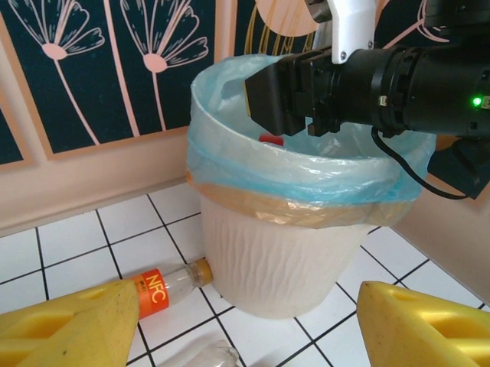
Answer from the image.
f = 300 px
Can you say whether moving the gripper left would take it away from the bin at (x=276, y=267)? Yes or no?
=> Yes
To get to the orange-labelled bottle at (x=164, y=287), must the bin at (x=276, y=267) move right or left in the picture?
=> left
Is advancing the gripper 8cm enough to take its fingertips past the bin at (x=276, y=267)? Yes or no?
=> No
